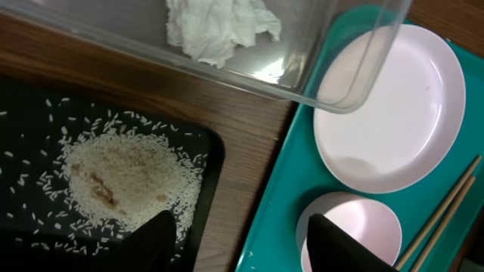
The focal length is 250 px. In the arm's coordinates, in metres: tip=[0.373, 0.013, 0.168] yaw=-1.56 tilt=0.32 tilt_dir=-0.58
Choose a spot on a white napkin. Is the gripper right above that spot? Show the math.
White napkin: pixel (210, 25)
Spot straight below the gripper: (212, 138)
Error right in the image ≈ -0.003 m
Error up in the image ≈ 0.103 m
Image right, in the arm's axes = (cos(yaw), sin(yaw)) = (cos(-1.56), sin(-1.56)) = (0.011, -1.000)
Image up, in the arm's axes = (-sin(yaw), cos(yaw)) = (1.000, 0.011)
Move = error right × image right + error up × image up = -0.003 × (0.011, -1.000) + 0.103 × (1.000, 0.011) = (0.103, 0.004) m
New position = tip + move = (0.373, 0.013) + (0.103, 0.004) = (0.476, 0.017) m
Length of the move = √(0.103² + 0.004²) = 0.103 m
Lined up (within 0.02 m)? 0.103 ≥ 0.02, so no
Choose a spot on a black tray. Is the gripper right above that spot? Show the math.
Black tray: pixel (26, 125)
Spot straight below the gripper: (212, 138)
Error right in the image ≈ -0.172 m
Error up in the image ≈ 0.017 m
Image right, in the arm's axes = (cos(yaw), sin(yaw)) = (cos(-1.56), sin(-1.56)) = (0.011, -1.000)
Image up, in the arm's axes = (-sin(yaw), cos(yaw)) = (1.000, 0.011)
Move = error right × image right + error up × image up = -0.172 × (0.011, -1.000) + 0.017 × (1.000, 0.011) = (0.015, 0.172) m
New position = tip + move = (0.373, 0.013) + (0.015, 0.172) = (0.388, 0.185) m
Length of the move = √(0.015² + 0.172²) = 0.173 m
Lined up (within 0.02 m)? 0.173 ≥ 0.02, so no
